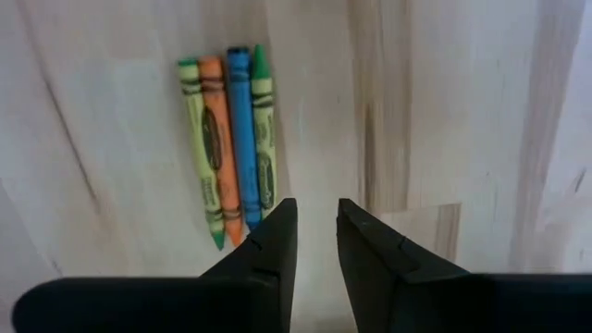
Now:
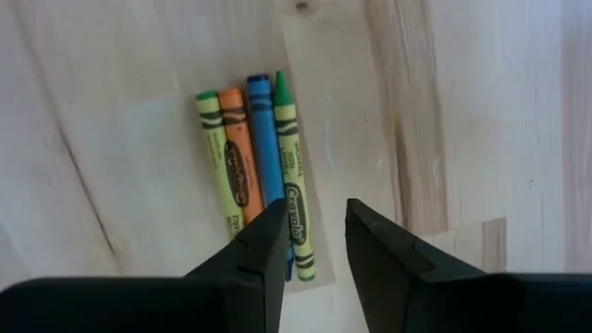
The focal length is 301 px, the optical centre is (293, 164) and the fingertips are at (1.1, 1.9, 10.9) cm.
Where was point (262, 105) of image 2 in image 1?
[239, 77]
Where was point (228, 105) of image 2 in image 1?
[207, 74]
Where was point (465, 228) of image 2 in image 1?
[423, 210]
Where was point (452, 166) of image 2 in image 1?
[416, 154]
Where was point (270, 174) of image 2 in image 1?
[243, 142]
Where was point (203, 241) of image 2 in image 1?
[180, 200]
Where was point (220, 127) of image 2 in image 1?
[199, 94]
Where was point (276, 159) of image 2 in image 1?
[249, 129]
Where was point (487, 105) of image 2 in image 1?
[455, 99]
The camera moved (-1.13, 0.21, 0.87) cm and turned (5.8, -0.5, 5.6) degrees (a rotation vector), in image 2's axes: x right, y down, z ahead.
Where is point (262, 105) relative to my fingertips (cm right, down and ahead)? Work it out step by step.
In image 1: (239, 77)
Lens distortion: small
With the camera's turn undone = (239, 77) rotated by (-5.8, 0.5, -5.6) degrees = (236, 115)
Shift in x = 236 - 262 = -26 px
Pixels from centre = 236 - 293 = -57 px
Depth = (focal length · move right - pixels from centre · move ahead) / shift = (301 · (-1.13) - (-57) · 0.87) / (-26) = (-340.13 - (-49.59)) / (-26) = -290.54 / (-26) = 11.2 cm
Right of the camera = (x - centre x) · depth / focal length = (262 - 293) · 11.2 / 301 = -1.2 cm
Down from the camera = (y - centre y) · depth / focal length = (105 - 164) · 11.2 / 301 = -2.2 cm
From the fingertips = (right, down, depth) - fingertips = (-1.2, -2.2, 11.2) - (1.1, 1.9, 10.9) = (-2.3, -4.1, 0.3) cm
Would closing now pinch that exact spot? no
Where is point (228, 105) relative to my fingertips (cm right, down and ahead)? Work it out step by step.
In image 1: (207, 74)
Lens distortion: small
With the camera's turn undone = (207, 74) rotated by (-5.8, 0.5, -5.6) degrees = (205, 115)
Shift in x = 205 - 228 = -23 px
Pixels from centre = 205 - 293 = -88 px
Depth = (focal length · move right - pixels from centre · move ahead) / shift = (301 · (-1.13) - (-88) · 0.87) / (-23) = (-340.13 - (-76.56)) / (-23) = -263.57 / (-23) = 11.5 cm
Right of the camera = (x - centre x) · depth / focal length = (228 - 293) · 11.5 / 301 = -2.5 cm
Down from the camera = (y - centre y) · depth / focal length = (105 - 164) · 11.5 / 301 = -2.3 cm
From the fingertips = (right, down, depth) - fingertips = (-2.5, -2.3, 11.5) - (1.1, 1.9, 10.9) = (-3.6, -4.2, 0.6) cm
Would closing now pinch that exact spot? no
